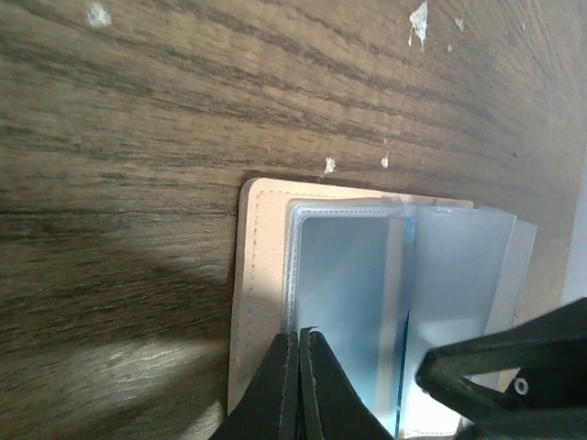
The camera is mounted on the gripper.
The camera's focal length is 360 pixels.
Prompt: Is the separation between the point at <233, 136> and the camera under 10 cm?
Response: Yes.

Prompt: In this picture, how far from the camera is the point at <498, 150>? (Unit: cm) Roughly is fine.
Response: I'd say 24 cm.

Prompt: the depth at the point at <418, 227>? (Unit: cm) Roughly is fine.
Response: The point at <418, 227> sits about 14 cm away.

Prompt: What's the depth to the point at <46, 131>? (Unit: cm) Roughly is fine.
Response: It's roughly 6 cm from the lens.

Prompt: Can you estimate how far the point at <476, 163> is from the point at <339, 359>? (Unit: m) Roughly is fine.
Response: It's about 0.15 m.

